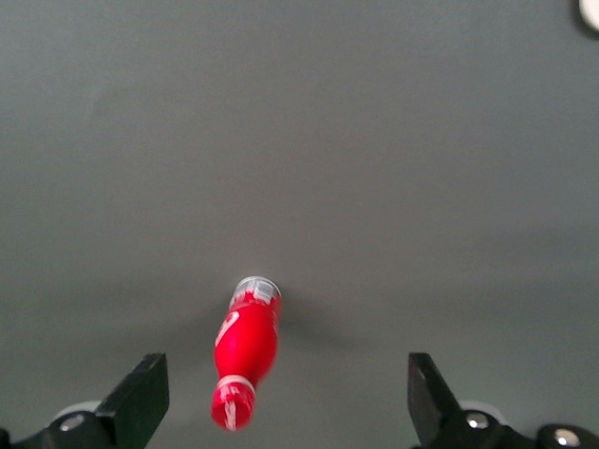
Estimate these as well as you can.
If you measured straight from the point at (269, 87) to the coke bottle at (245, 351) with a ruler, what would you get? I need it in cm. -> 24.8 cm.
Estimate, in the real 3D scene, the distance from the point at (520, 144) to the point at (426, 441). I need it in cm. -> 39.4 cm.
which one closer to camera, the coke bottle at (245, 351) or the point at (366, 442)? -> The coke bottle at (245, 351).
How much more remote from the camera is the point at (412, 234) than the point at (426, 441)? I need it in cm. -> 33.4 cm.
